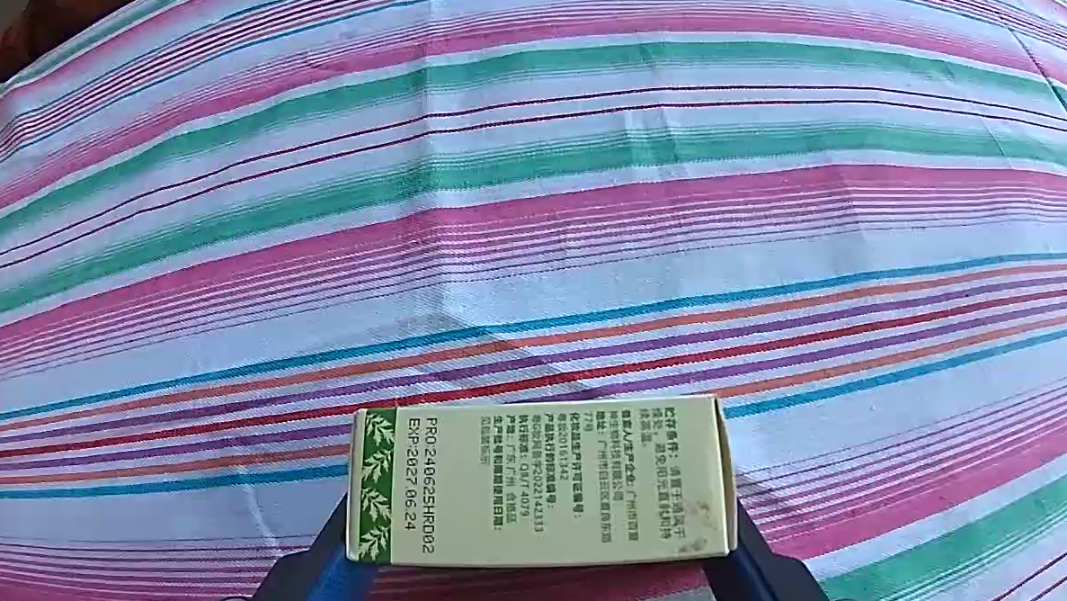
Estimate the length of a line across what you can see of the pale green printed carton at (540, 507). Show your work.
Real span ~ 3.0 cm
Edge pixels: (537, 403), (543, 567)
Span in the image = sqrt((543 - 537)**2 + (567 - 403)**2) = 164 px
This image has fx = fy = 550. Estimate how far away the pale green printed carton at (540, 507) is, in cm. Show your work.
Distance = focal length * real span / span in the image = 550 * 3.0 / 164 = 10.1 cm
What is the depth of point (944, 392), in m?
0.130
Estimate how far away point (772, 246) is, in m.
0.148
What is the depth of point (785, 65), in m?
0.174
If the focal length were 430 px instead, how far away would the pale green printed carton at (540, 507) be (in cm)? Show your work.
Distance = focal length * real span / span in the image = 430 * 3.0 / 164 = 7.9 cm
